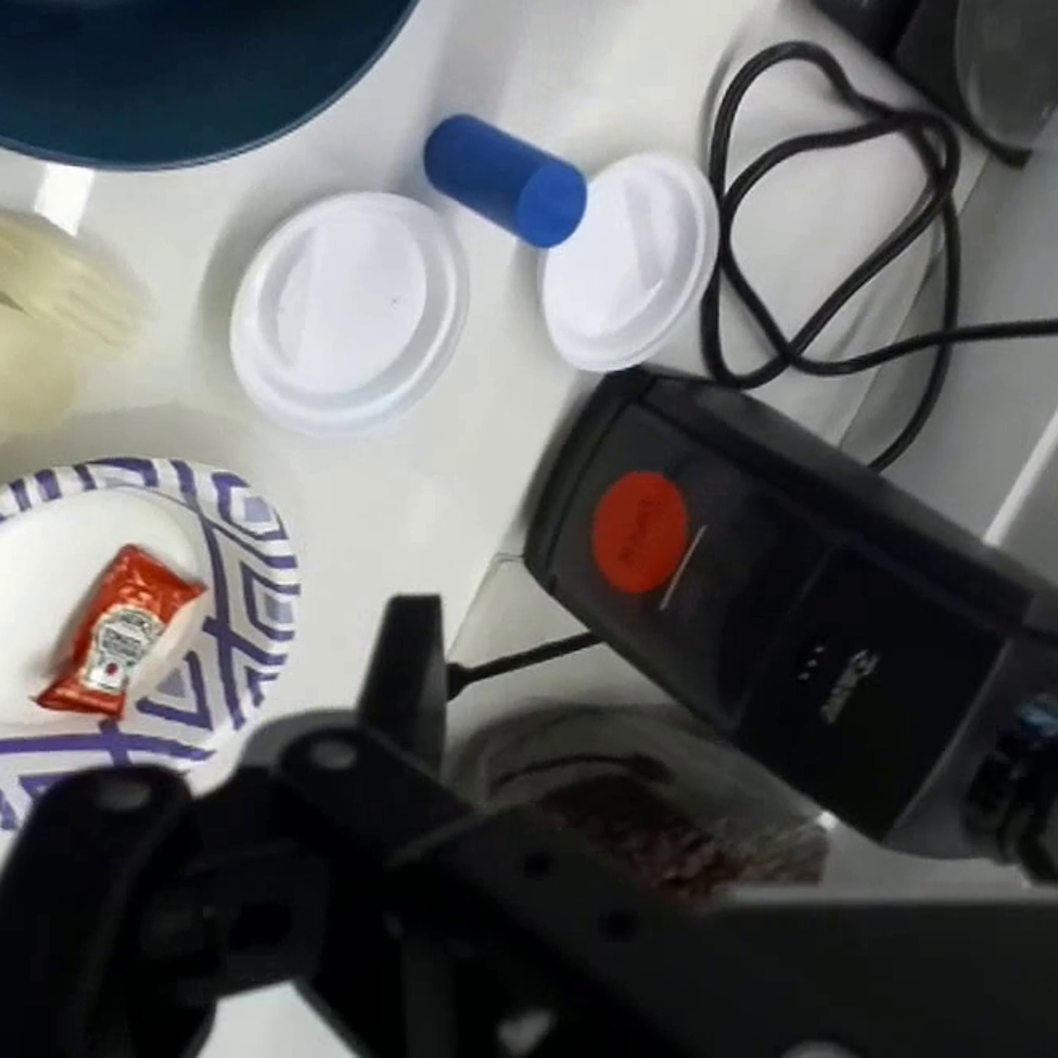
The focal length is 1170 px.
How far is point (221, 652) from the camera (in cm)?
45.7
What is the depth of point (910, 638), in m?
0.42
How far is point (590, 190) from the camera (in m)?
0.46
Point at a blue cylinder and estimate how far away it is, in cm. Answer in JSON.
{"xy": [504, 176], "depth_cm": 39.0}
